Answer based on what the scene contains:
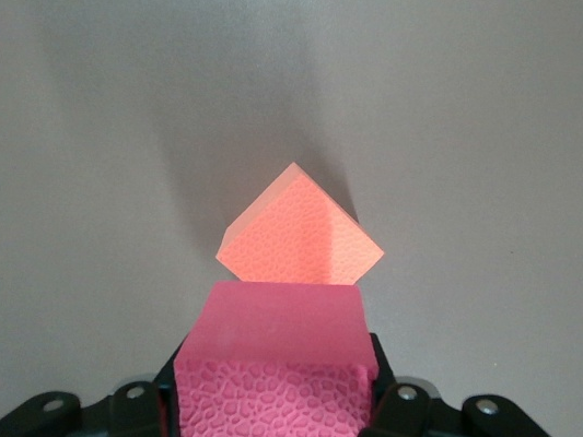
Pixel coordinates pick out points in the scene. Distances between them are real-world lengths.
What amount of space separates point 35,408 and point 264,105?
192 millimetres

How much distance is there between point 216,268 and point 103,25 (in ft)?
0.514

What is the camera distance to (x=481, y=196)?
0.271 m

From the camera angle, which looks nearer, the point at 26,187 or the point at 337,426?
the point at 337,426

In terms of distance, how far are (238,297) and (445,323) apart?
7.34 inches

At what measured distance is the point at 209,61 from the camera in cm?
24.7

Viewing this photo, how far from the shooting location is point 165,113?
0.252m

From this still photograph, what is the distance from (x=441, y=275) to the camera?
0.924 feet

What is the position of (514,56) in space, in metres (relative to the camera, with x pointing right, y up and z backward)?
(0.139, 0.101, -0.253)

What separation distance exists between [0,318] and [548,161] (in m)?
0.365

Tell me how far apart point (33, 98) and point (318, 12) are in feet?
0.568

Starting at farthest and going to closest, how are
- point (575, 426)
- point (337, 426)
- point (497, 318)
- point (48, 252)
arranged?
point (575, 426), point (497, 318), point (48, 252), point (337, 426)

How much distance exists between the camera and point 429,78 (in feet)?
0.834

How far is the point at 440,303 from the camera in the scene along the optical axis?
0.286 metres

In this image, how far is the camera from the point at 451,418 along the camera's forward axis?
110 millimetres

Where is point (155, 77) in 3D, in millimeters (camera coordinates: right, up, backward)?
(-79, 83, -248)

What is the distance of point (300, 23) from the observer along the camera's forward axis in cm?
24.5

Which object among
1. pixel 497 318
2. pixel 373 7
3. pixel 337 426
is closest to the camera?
pixel 337 426

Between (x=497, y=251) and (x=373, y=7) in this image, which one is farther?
(x=497, y=251)

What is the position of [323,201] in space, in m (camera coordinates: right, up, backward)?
(0.016, 0.008, -0.205)

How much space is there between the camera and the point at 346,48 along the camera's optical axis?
0.249m

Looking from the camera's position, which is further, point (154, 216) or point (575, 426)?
point (575, 426)

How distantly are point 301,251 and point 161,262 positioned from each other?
107mm
